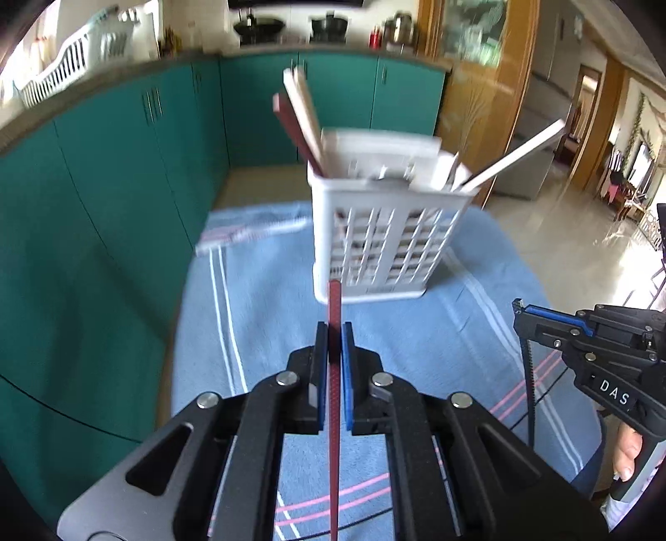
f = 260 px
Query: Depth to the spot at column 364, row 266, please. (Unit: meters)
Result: about 0.251 meters
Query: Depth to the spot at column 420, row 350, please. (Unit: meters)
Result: about 0.257 meters
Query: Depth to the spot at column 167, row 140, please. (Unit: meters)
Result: about 0.643 meters
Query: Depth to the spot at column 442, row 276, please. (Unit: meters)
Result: about 0.326 meters
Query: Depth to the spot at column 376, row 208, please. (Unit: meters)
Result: about 0.194 meters
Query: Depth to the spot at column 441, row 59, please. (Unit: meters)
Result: about 1.135 meters
